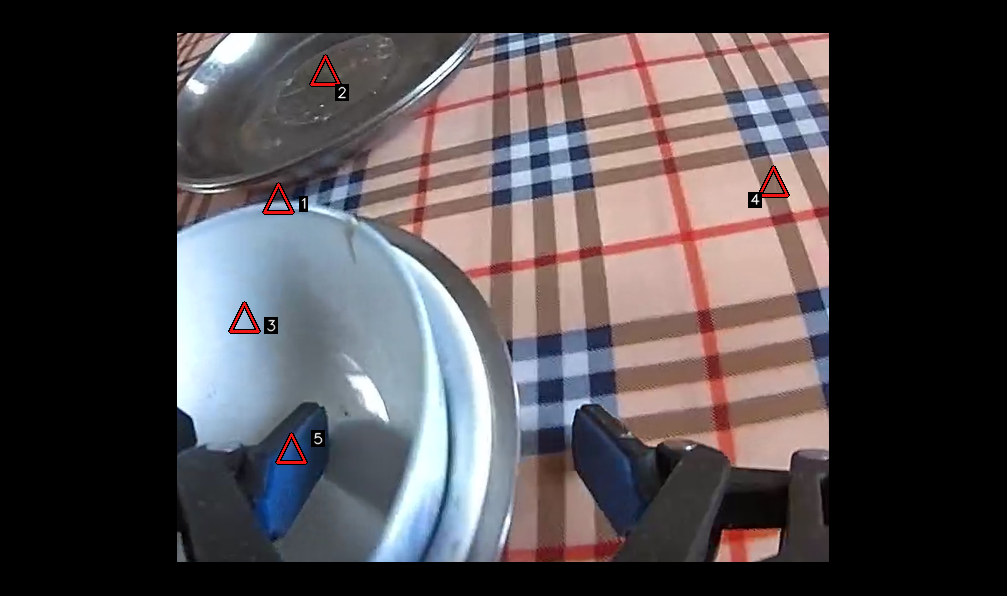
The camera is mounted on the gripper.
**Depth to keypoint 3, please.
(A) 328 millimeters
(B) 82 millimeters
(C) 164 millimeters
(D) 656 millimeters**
(C) 164 millimeters

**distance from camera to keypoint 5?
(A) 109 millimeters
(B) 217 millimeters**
(A) 109 millimeters

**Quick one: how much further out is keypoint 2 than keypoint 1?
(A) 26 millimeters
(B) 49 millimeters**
(B) 49 millimeters

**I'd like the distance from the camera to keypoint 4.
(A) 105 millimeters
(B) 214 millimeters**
(B) 214 millimeters

